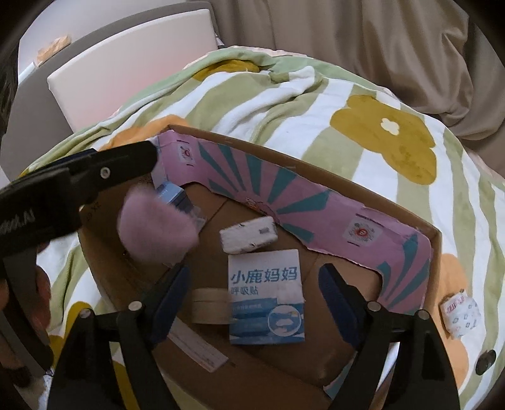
**Estimate the offset from the camera to the tan jar in inches, expressed along x forward, y right, z down.**
(6.2, -1.5, 3.2)

**Express the location of the small white pack relative to the camera as a 3D vector in inches, with the axes being x forward, y right, z down.**
(6.4, -0.1, 0.7)

